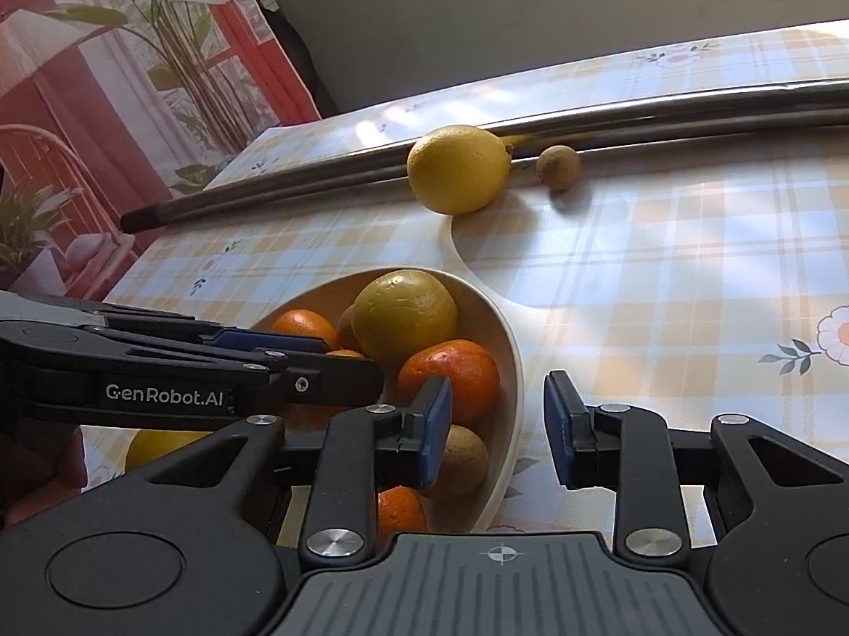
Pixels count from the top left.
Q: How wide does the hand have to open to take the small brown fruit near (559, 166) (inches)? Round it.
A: That'd be about 1 in.
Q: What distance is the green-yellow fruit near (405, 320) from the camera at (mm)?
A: I'd estimate 222 mm.
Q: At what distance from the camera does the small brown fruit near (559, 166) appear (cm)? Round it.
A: Looks like 31 cm.
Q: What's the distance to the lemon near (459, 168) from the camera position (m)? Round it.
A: Its depth is about 0.31 m.
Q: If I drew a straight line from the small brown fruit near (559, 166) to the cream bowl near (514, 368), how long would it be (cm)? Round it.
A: Best guess: 15 cm.
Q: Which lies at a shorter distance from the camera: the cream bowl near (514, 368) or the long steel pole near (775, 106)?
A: That would be the cream bowl.
